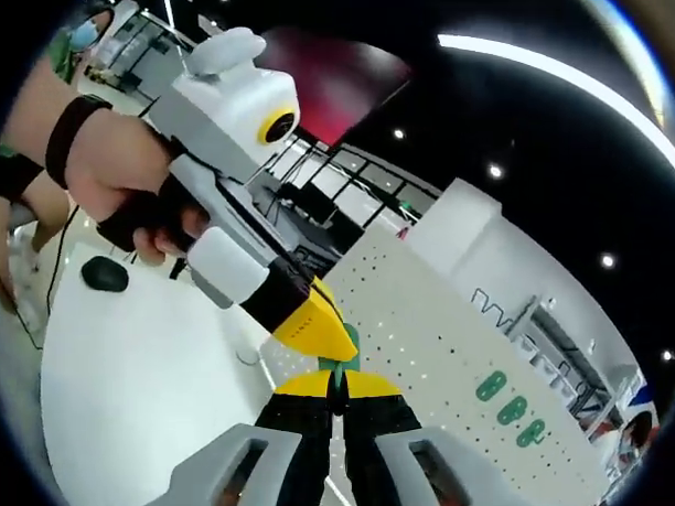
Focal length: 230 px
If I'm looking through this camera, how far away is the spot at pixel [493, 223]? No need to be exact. The depth is 239 centimetres.
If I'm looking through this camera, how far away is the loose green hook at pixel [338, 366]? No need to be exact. The depth is 12 centimetres.
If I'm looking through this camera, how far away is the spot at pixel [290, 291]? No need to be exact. The depth is 10 centimetres.
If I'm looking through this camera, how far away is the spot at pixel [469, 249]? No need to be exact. The depth is 234 centimetres.
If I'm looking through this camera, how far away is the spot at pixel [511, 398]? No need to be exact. The depth is 19 centimetres.
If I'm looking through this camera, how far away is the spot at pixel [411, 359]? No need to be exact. The depth is 29 centimetres.
